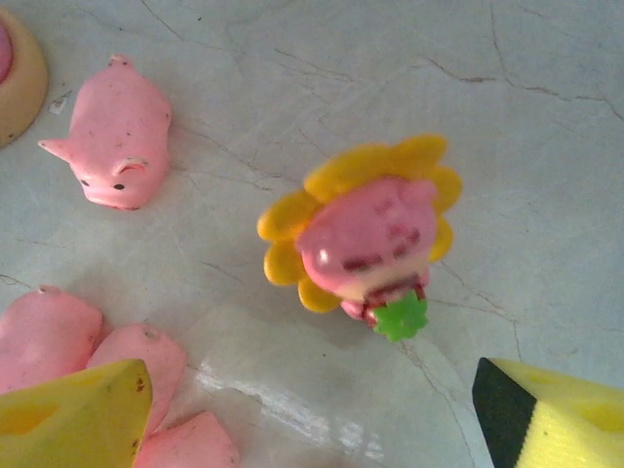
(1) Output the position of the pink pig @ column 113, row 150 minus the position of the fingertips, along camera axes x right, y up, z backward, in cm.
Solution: (-6.3, 6.2, -2.8)
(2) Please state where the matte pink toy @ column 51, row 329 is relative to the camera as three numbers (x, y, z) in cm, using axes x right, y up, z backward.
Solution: (-8.7, -3.2, -12.8)
